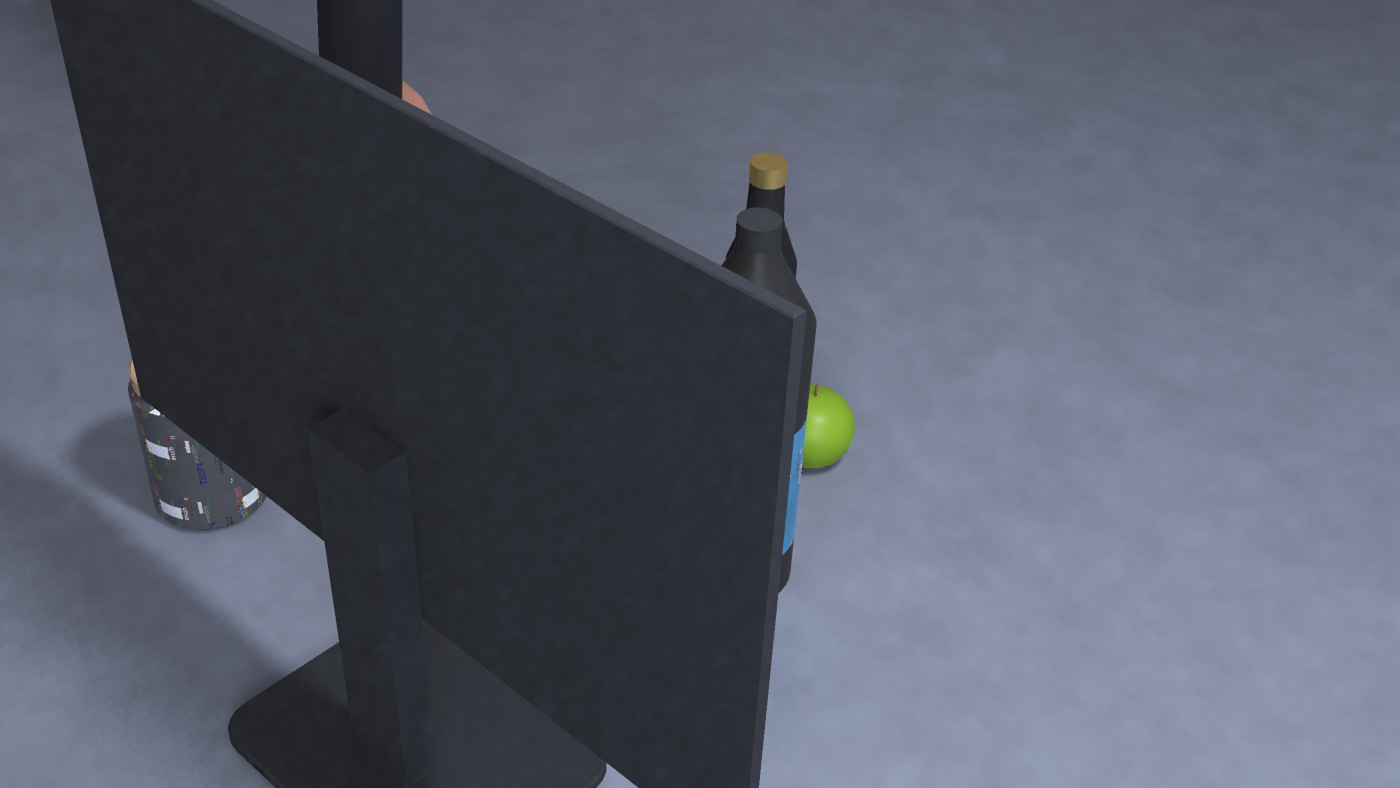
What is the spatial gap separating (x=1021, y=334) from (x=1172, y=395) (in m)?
0.15

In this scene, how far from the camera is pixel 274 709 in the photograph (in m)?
1.05

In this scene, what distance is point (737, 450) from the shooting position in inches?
25.48

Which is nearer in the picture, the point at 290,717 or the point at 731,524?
the point at 731,524

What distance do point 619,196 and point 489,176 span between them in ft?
3.12

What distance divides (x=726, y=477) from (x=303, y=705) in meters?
0.51

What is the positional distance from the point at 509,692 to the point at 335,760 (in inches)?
4.93

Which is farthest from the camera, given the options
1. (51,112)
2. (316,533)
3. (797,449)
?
(51,112)

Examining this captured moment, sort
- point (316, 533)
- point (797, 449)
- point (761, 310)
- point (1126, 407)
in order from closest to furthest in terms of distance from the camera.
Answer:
point (761, 310)
point (316, 533)
point (797, 449)
point (1126, 407)

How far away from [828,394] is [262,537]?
18.25 inches

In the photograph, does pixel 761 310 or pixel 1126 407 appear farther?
pixel 1126 407

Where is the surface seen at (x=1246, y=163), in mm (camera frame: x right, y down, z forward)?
(619, -261, 1742)

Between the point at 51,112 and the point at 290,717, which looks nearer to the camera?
the point at 290,717

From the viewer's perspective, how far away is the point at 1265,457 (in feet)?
4.34

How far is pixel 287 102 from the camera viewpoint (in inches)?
30.47

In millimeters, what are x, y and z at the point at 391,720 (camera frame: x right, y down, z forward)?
(-193, 205, 964)

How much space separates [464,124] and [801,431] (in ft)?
2.66

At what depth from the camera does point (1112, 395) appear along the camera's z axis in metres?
1.38

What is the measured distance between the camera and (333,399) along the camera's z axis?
0.88 metres

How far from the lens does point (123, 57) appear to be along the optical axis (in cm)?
87.6

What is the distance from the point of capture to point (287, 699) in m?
1.05

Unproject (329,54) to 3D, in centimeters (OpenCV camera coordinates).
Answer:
(-30.2, -27.6, 125.2)

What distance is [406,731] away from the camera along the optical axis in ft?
3.18
